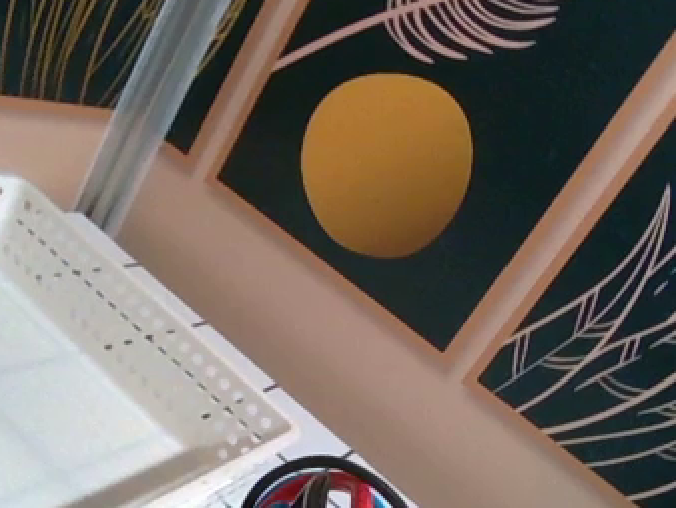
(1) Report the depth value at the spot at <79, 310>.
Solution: About 0.653 m from the camera.
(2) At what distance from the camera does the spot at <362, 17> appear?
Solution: It's 0.782 m away.
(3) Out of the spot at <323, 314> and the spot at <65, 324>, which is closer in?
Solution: The spot at <65, 324>, it seems.
